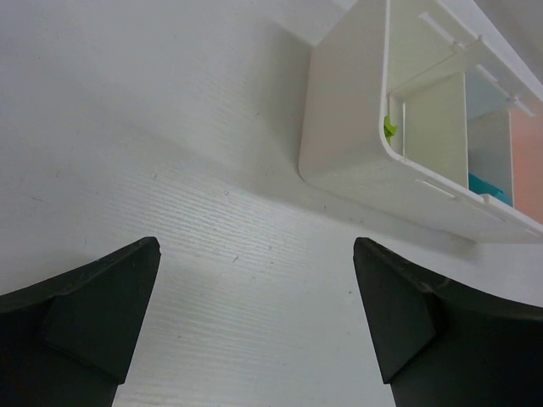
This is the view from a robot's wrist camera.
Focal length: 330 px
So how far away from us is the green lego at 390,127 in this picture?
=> 30.9 cm
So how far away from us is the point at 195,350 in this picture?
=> 20.0 cm
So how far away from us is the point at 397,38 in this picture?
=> 27.2 cm
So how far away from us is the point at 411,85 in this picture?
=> 32.4 cm
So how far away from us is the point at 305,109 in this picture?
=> 27.1 cm
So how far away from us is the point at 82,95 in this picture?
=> 18.6 cm
